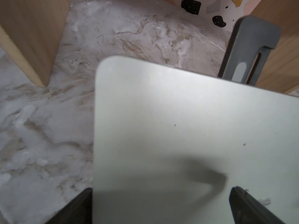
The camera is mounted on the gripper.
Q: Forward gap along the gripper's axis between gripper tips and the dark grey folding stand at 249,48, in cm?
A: 2.9
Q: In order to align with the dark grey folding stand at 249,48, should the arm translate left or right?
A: right
